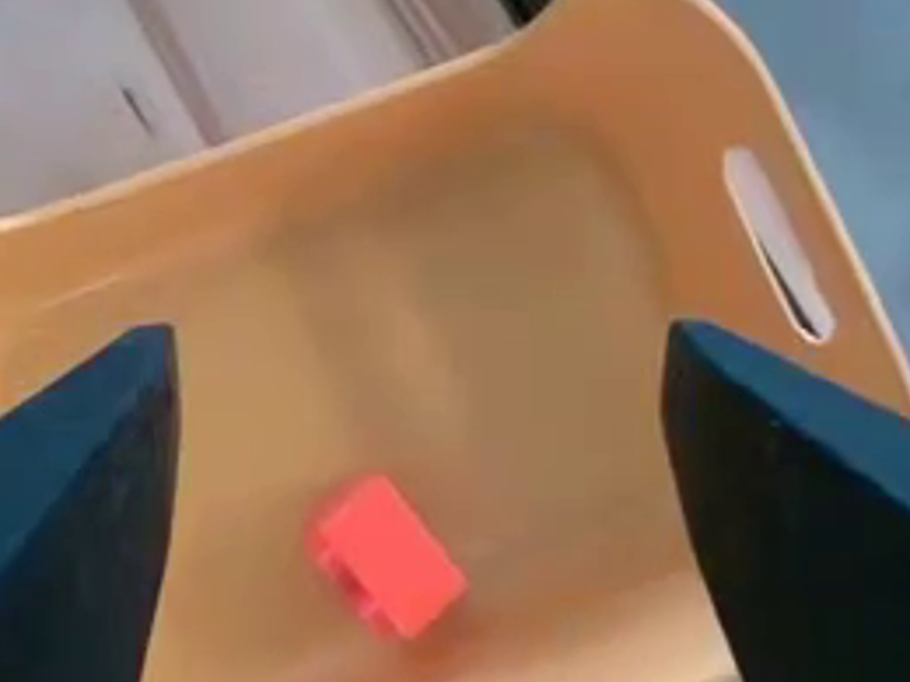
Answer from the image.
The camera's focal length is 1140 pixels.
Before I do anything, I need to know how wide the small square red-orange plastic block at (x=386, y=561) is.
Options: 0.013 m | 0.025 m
0.025 m
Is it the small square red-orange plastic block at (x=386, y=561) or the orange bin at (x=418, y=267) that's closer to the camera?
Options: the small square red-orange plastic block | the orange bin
the small square red-orange plastic block
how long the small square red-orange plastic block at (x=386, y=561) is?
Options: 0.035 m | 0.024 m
0.035 m
